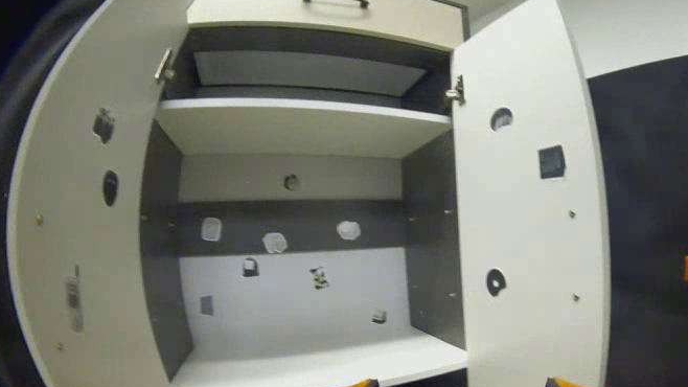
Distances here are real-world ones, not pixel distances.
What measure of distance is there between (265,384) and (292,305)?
9.74 inches

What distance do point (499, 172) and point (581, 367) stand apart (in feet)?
0.949

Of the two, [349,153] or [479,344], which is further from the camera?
[349,153]

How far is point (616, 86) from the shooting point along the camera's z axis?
918 mm

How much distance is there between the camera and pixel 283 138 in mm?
611

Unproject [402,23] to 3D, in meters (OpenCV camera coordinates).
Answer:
(0.072, -0.343, 0.520)

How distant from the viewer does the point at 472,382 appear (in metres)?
0.416

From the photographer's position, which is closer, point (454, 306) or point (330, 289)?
point (454, 306)

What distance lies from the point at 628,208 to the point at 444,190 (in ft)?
2.389

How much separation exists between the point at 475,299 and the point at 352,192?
1.278 feet

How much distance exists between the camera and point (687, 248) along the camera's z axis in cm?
66.9

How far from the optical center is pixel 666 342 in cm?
61.4

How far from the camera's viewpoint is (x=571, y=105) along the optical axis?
0.925ft

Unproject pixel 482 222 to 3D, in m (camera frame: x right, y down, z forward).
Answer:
(0.187, 0.043, 0.422)

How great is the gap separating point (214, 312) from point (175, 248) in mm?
161

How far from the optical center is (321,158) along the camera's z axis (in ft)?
2.400

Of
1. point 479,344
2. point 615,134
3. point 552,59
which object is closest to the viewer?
point 552,59

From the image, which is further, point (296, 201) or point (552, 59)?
point (296, 201)

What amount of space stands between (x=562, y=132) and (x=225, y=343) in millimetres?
703

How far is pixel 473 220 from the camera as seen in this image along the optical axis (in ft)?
1.460

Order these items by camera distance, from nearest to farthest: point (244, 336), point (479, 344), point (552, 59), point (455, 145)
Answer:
point (552, 59), point (479, 344), point (455, 145), point (244, 336)

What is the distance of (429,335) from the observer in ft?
1.953

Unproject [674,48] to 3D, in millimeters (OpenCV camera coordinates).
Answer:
(1395, -900, 843)
